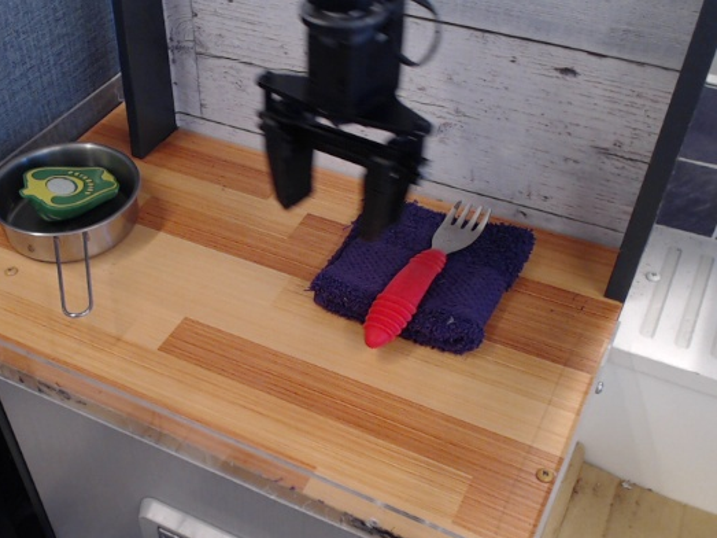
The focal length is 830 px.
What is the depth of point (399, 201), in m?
0.436
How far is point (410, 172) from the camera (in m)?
0.404
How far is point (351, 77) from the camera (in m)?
0.393
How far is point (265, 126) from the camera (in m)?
0.439
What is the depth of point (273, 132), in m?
0.437
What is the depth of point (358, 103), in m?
0.405
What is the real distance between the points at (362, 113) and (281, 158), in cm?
5.6
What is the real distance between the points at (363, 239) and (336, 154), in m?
0.046
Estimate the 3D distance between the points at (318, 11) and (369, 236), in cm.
11.3
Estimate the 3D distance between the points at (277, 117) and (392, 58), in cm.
6.6
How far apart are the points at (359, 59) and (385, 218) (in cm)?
8.5
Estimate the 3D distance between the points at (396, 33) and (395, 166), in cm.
6.6
